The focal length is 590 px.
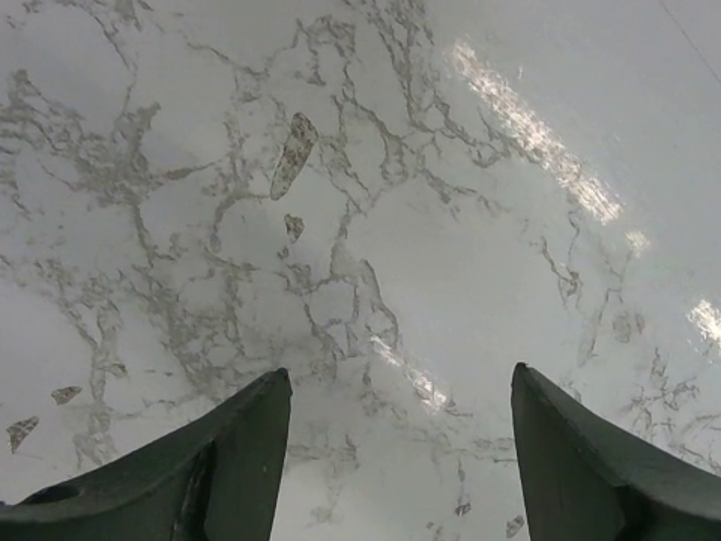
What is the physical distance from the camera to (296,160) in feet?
0.604

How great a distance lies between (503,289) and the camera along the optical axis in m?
0.202

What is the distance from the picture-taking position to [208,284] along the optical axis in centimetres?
19.1

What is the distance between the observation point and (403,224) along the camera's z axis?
0.632 feet

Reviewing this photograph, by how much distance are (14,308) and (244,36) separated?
10.7 cm

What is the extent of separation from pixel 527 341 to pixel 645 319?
1.82 inches

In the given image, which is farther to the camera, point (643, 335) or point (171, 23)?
point (643, 335)

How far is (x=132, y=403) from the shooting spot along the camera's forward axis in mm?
198

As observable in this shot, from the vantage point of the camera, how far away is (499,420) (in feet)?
0.707

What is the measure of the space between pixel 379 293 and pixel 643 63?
0.373ft

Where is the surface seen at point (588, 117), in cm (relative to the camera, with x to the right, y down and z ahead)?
(7.4, -5.0, 19.0)

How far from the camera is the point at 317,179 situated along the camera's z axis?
0.186 meters

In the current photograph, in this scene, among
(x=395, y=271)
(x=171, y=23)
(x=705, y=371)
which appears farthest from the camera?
(x=705, y=371)

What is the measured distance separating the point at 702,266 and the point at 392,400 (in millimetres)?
124

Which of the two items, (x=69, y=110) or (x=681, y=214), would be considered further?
(x=681, y=214)

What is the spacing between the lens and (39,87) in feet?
0.564

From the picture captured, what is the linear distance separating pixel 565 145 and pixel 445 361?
84 millimetres

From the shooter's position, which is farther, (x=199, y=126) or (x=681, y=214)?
(x=681, y=214)

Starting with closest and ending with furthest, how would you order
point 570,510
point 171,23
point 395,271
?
point 570,510, point 171,23, point 395,271

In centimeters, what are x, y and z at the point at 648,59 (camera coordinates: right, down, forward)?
(9.3, -6.8, 18.7)

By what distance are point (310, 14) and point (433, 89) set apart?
4.2 cm

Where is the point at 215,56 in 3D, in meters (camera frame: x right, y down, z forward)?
(-0.041, -0.061, 0.175)

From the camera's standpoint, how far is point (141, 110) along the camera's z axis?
176 millimetres
